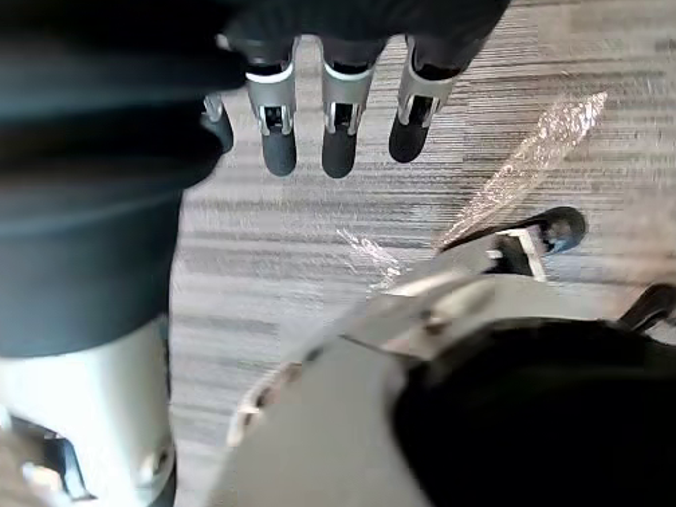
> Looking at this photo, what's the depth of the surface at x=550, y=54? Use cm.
54.9 centimeters
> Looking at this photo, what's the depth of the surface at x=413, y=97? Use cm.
13.7 centimeters
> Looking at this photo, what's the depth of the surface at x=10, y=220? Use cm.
4.5 centimeters
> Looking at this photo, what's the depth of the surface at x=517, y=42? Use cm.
55.7 centimeters
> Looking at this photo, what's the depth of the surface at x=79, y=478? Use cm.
6.5 centimeters
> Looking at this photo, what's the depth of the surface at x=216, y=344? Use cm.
68.2 centimeters
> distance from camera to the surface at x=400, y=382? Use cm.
11.6 centimeters
